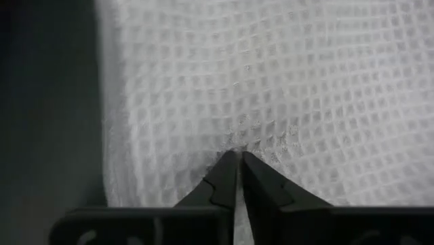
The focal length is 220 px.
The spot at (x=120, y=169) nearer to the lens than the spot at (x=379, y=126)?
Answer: yes
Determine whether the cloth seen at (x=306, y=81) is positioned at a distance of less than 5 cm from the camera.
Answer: no
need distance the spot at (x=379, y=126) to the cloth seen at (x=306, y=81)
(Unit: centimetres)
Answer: 5.4 cm
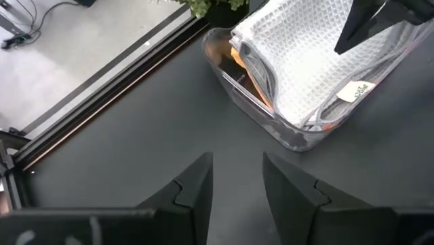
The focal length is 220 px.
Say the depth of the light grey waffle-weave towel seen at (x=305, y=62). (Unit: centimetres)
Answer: 27.8 cm
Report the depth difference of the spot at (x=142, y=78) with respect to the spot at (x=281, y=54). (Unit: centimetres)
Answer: 12.5 cm
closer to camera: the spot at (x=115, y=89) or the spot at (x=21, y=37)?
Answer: the spot at (x=115, y=89)
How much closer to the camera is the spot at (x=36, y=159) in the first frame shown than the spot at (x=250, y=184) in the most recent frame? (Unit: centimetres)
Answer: 17.9 cm
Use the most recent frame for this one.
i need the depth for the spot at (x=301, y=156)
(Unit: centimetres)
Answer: 28.2 cm
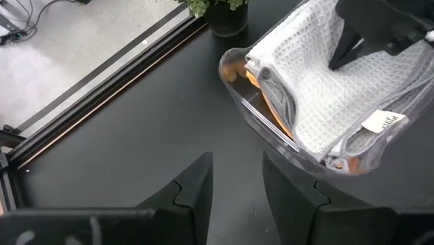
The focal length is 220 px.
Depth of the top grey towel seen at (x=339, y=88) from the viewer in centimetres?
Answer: 27.2 cm
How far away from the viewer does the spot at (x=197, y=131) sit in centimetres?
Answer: 32.7 cm
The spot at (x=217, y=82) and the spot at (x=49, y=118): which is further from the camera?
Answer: the spot at (x=49, y=118)
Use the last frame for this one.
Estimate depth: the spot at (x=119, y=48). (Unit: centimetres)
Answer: 163.1 cm
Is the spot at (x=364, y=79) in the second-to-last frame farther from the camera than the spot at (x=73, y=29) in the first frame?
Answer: yes
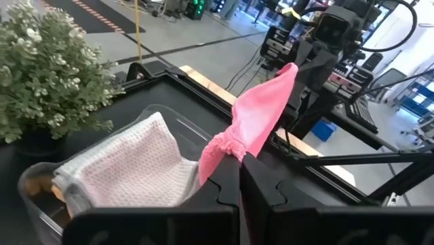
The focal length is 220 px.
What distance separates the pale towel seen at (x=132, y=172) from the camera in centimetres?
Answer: 34.6 cm
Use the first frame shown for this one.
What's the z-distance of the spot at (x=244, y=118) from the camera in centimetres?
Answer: 12.1 cm
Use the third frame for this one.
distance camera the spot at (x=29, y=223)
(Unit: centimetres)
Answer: 3.5 cm
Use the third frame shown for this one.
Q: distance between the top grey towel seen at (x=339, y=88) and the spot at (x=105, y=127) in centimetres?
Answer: 35.6 cm
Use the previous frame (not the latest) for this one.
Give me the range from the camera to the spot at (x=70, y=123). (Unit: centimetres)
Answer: 37.3 cm
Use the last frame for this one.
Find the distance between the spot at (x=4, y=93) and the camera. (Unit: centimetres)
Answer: 22.9 cm
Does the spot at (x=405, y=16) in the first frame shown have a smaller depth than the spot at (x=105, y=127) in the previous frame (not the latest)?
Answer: yes
